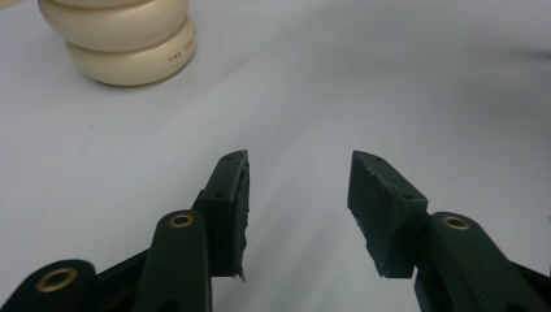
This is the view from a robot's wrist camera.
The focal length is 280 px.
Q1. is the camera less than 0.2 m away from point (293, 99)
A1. no

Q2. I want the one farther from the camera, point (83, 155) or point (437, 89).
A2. point (437, 89)

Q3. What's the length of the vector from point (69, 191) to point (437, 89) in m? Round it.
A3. approximately 0.31 m

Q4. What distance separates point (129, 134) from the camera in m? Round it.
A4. approximately 0.21 m

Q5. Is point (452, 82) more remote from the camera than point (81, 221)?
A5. yes

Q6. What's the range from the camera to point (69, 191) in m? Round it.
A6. approximately 0.18 m

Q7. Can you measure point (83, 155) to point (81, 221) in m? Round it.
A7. approximately 0.05 m

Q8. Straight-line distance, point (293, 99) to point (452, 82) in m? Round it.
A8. approximately 0.16 m

